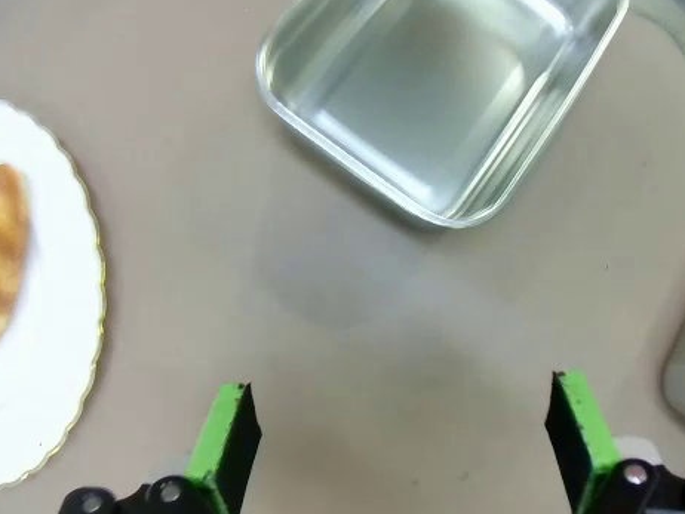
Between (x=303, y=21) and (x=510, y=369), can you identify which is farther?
(x=510, y=369)

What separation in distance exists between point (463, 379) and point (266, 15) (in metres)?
0.225

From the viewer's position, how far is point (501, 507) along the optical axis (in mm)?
258

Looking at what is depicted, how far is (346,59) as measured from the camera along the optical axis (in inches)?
10.85

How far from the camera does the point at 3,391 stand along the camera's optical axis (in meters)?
0.236

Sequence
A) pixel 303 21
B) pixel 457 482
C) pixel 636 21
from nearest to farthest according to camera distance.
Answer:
pixel 303 21
pixel 457 482
pixel 636 21

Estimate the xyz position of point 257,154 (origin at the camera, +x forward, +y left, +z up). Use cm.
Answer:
(27.0, 4.4, 5.2)

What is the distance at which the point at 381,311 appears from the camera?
0.265 metres

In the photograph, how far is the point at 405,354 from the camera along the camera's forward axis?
26.4 centimetres

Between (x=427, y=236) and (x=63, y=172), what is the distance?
0.629 feet

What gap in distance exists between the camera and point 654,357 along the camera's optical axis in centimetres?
27.1

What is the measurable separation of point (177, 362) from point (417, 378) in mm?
121

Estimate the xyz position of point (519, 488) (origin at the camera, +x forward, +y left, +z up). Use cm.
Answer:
(25.9, -9.4, -12.6)

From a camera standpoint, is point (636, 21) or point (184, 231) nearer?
point (184, 231)

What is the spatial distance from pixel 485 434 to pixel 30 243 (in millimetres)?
256

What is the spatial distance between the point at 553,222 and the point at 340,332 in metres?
0.129

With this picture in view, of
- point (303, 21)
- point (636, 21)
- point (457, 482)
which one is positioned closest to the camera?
point (303, 21)

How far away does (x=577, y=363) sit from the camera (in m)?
0.268

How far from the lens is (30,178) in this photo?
246mm

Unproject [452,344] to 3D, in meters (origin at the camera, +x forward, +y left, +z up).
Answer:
(0.266, -0.056, -0.045)

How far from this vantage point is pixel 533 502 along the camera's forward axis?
0.259 meters

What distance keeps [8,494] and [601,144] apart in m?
0.399
